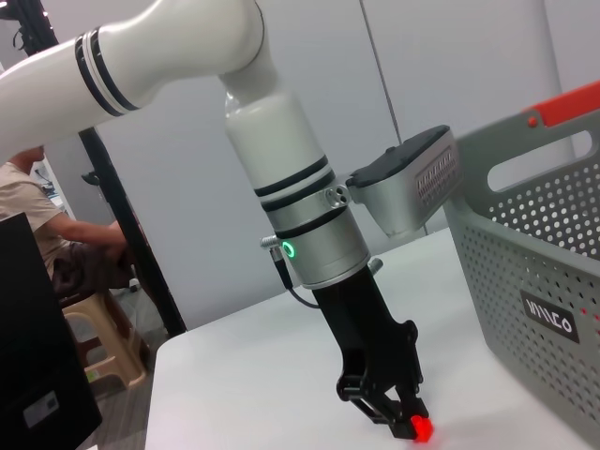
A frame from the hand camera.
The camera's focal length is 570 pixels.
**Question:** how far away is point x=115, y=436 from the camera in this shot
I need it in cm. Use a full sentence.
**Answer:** The distance from the camera to point x=115, y=436 is 204.5 cm.

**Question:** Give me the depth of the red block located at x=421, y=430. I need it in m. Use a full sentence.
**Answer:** The range from the camera to the red block located at x=421, y=430 is 0.435 m.

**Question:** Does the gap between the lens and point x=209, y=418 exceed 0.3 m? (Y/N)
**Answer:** Y

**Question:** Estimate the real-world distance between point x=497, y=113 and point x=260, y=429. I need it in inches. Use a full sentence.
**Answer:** Measured point to point, point x=497, y=113 and point x=260, y=429 are 21.7 in apart.

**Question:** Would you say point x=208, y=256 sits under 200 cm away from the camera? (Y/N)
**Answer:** Y

